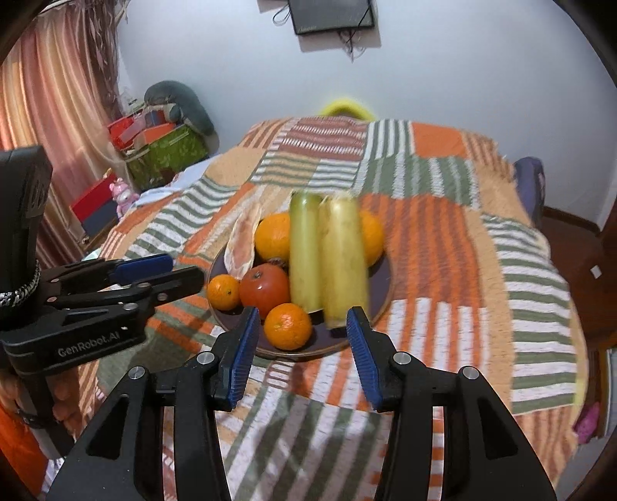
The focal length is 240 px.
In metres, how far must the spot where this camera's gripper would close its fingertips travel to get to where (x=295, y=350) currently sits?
0.07

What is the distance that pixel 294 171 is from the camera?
0.43 m

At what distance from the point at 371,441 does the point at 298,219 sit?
0.20 metres

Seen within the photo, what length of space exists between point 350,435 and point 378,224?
0.622 feet

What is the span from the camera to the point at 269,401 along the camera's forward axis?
166 millimetres

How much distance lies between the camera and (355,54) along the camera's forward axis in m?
0.84

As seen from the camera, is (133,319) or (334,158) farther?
(334,158)

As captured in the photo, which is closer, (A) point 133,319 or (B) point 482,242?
(A) point 133,319

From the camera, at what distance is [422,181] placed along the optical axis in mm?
331

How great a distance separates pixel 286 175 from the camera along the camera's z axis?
424 mm

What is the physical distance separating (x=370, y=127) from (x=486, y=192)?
1.014 ft

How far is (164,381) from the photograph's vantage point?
64 millimetres

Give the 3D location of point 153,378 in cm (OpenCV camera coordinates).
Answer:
(-5.3, 4.4, 6.5)

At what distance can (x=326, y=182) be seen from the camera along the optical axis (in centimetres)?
39.3

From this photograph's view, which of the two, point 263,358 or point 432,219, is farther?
point 432,219

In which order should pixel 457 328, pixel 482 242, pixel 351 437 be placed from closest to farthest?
pixel 351 437 → pixel 457 328 → pixel 482 242

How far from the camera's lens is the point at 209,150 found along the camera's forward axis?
5.072ft

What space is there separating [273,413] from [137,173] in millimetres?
1721

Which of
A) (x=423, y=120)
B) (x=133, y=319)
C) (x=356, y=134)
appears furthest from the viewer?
(x=423, y=120)

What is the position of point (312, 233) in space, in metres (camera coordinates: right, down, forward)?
(0.010, -0.019, 0.206)

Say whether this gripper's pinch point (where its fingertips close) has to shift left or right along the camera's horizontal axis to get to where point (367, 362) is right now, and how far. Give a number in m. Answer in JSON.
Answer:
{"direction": "right", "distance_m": 0.023}

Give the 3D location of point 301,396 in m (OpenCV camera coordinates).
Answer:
(0.000, 0.113, 0.167)

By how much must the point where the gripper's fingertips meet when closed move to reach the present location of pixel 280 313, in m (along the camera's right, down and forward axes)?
(-0.017, 0.008, 0.049)

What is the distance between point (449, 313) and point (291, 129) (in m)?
0.50

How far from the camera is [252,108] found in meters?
1.23

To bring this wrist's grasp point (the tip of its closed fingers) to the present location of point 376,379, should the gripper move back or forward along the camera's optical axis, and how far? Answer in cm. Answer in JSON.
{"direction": "back", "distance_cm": 6.2}

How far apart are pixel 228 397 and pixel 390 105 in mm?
1322
